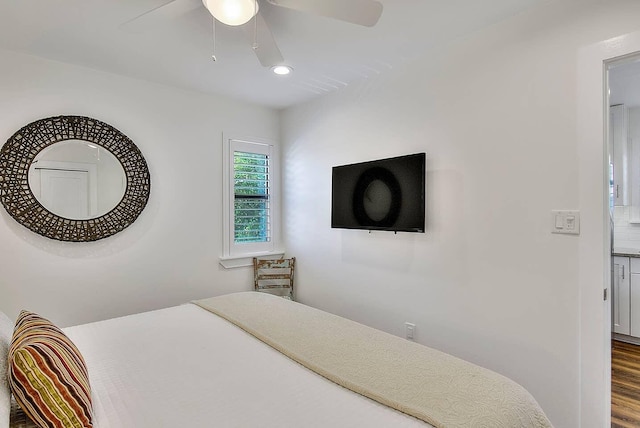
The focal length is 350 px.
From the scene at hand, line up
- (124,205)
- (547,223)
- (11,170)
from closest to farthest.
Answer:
(547,223), (11,170), (124,205)

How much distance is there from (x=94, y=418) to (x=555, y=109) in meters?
2.40

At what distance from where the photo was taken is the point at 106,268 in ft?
8.89

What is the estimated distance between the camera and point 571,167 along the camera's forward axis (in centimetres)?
178

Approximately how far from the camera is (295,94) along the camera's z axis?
3246 millimetres

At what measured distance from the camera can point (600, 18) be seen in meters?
1.69

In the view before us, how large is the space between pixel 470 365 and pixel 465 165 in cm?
124

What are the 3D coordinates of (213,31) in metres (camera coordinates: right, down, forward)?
(-0.63, -1.08, 2.09)

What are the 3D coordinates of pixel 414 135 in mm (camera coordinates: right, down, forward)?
(677, -562, 2520)

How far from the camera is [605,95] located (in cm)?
169

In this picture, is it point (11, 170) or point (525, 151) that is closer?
point (525, 151)

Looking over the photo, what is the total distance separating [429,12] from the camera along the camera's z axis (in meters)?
1.92

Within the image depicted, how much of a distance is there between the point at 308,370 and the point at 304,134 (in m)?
2.45

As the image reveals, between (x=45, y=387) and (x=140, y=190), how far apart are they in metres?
2.05

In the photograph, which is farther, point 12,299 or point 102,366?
point 12,299

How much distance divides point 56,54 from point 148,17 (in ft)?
4.54

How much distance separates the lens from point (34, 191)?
7.97 feet

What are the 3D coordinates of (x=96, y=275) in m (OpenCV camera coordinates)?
(-1.70, 0.47, 2.67)

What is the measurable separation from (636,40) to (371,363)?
1.87 m

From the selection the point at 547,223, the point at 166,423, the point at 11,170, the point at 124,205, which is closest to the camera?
the point at 166,423

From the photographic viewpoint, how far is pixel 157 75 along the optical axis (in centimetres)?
277

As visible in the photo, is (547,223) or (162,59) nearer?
(547,223)

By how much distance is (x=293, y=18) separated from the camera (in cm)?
193
